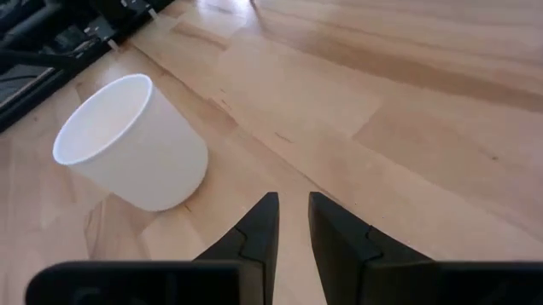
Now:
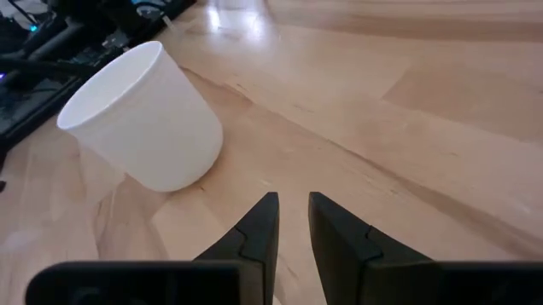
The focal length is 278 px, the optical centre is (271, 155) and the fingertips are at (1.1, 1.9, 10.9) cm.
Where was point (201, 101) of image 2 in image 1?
[188, 129]
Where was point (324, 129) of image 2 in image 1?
[300, 161]
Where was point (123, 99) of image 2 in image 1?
[119, 140]
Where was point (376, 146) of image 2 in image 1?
[342, 185]
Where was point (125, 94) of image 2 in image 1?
[121, 136]
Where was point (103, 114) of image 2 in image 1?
[102, 154]
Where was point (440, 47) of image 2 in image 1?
[405, 91]
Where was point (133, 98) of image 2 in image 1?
[129, 138]
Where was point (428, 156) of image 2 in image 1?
[384, 200]
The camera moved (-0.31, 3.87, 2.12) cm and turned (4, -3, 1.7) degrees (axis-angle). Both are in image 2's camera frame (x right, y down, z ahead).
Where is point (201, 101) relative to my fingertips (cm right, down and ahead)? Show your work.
In image 1: (188, 129)
Lens distortion: small
Without the rotation = (188, 129) rotated by (-4, 3, -1.7) degrees = (203, 151)
Parallax in y = 151 − 101 = 50 px
Pixels from centre = 151 − 155 = -4 px
Depth = (focal length × move down − pixels from centre × move ahead) ÷ parallax = (278 × 3.87 − (-4) × 2.12) ÷ 50 = (1075.86 − (-8.48)) ÷ 50 = 1084.34 ÷ 50 = 21.7 cm
Right of the camera = (x − centre x) × depth ÷ focal length = (201 − 271) × 21.7 ÷ 278 = -5.5 cm
Down from the camera = (y − centre y) × depth ÷ focal length = (101 − 155) × 21.7 ÷ 278 = -4.2 cm
Offset = (right, down, depth) − fingertips = (-5.5, -4.2, 21.7) − (1.1, 1.9, 10.9) = (-6.6, -6.1, 10.8) cm
Would closing now pinch that exact spot? no
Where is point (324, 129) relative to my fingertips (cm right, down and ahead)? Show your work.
In image 1: (300, 161)
Lens distortion: small
Without the rotation = (300, 161) rotated by (-4, 3, -1.7) degrees = (315, 179)
Parallax in y = 179 − 129 = 50 px
Pixels from centre = 179 − 155 = 24 px
Depth = (focal length × move down − pixels from centre × move ahead) ÷ parallax = (278 × 3.87 − 24 × 2.12) ÷ 50 = (1075.86 − 50.88) ÷ 50 = 1024.98 ÷ 50 = 20.5 cm
Right of the camera = (x − centre x) × depth ÷ focal length = (324 − 271) × 20.5 ÷ 278 = 3.9 cm
Down from the camera = (y − centre y) × depth ÷ focal length = (129 − 155) × 20.5 ÷ 278 = -1.9 cm
Offset = (right, down, depth) − fingertips = (3.9, -1.9, 20.5) − (1.1, 1.9, 10.9) = (2.8, -3.8, 9.6) cm
Would closing now pinch that exact spot? no
